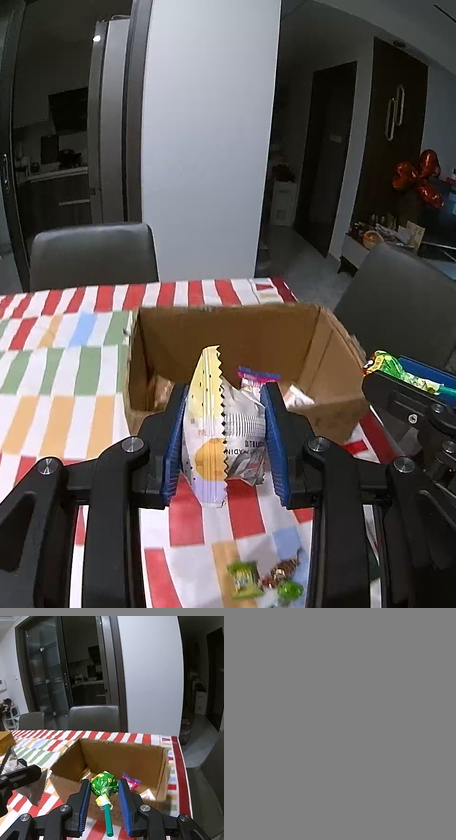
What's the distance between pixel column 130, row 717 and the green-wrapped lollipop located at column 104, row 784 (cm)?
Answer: ~138.2 cm
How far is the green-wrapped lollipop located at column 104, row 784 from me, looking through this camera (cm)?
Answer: ~10.9 cm
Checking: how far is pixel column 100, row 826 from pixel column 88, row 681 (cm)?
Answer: ~371.0 cm
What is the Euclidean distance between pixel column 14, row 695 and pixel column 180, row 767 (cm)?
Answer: ~248.2 cm
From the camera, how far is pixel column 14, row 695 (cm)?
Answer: ~183.0 cm
